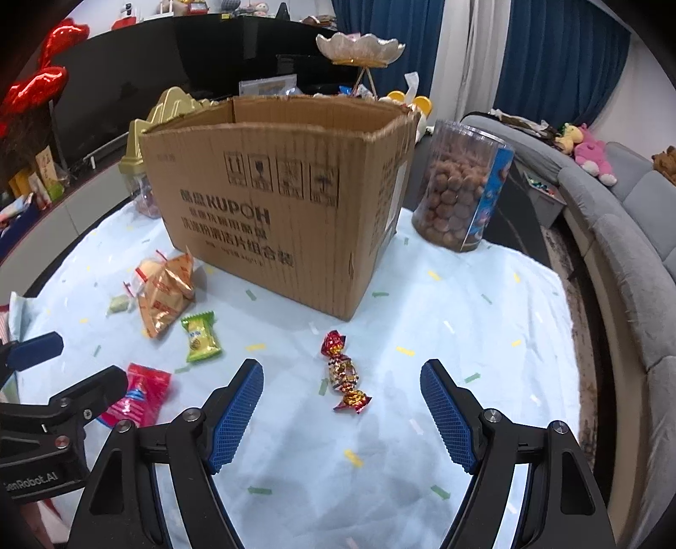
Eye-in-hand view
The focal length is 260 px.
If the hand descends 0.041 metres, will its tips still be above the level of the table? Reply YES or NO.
YES.
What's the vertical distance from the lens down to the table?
0.179 metres.
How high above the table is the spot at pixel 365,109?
0.140 metres.
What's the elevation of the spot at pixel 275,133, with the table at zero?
0.145 metres.
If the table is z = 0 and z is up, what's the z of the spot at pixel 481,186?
0.086 metres.
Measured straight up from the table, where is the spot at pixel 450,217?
0.037 metres.
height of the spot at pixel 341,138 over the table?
0.146 metres.
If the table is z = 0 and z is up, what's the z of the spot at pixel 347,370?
0.016 metres.
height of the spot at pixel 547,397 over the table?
0.000 metres.
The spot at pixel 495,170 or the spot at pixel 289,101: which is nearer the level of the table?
The spot at pixel 495,170.
